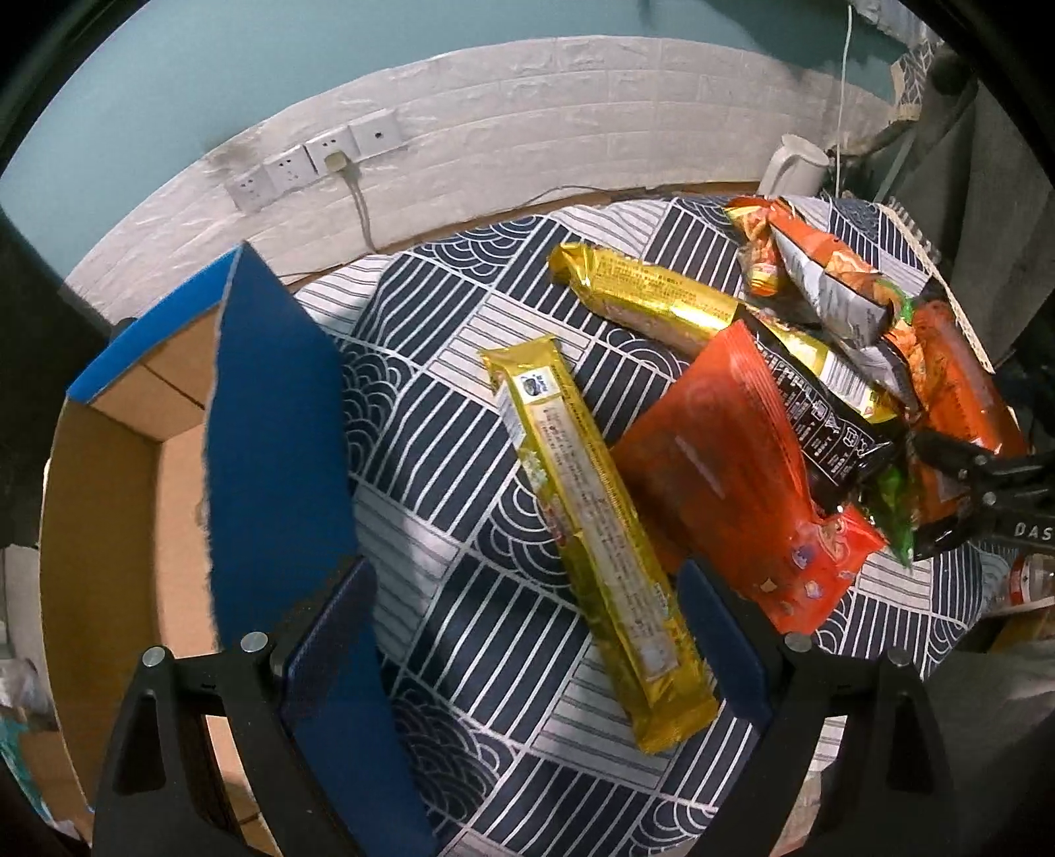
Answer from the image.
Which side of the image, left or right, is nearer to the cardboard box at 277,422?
left
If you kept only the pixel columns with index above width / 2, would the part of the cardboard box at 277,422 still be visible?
no
